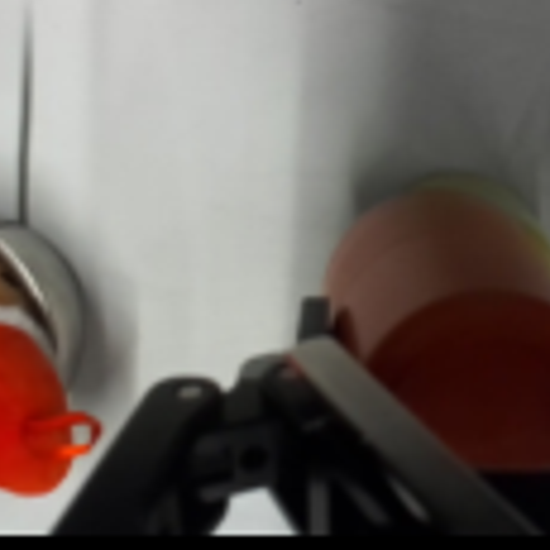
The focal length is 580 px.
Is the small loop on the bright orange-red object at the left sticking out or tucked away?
The loop is sticking out from the object's side.
Please determine how far apart the spot at (475, 327) and point (251, 408) are. (Unit: cm) Round it. Reply in plain English.
Between the spot at (475, 327) and point (251, 408), the distance is 5 cm.
how far point (356, 16) from point (222, 337)
(Unit: cm) Round it. Reply in plain English.
As the crow flies, point (356, 16) to point (222, 337) is 16 cm.
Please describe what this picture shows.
A black gripper reaches over a pale surface, with a dark reddish, rounded object on the right and a bright orange-red item with a small loop beside a round metallic object on the left.
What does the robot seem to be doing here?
The gripper seems to be picking up or moving a reddish, rounded object on the right.
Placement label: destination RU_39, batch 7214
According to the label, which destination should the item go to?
The item should go to RU_39.
